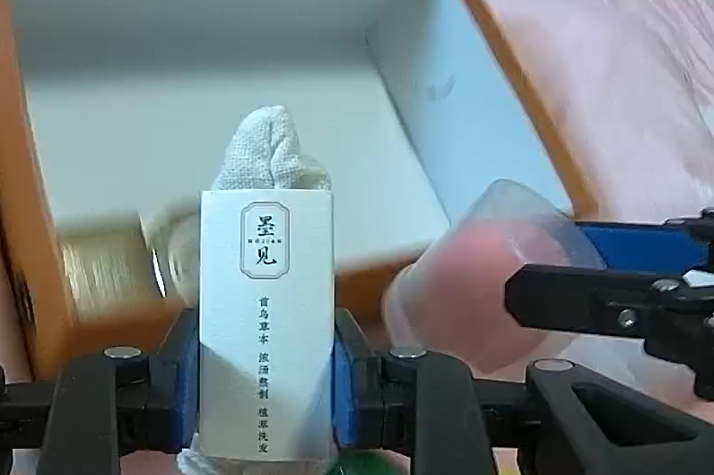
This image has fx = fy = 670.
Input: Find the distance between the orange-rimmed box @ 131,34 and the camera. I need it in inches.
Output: 17
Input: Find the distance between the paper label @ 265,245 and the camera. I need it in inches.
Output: 5
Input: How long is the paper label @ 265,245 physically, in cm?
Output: 6
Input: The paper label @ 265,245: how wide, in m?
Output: 0.03
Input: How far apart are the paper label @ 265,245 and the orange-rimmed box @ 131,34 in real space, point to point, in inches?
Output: 12
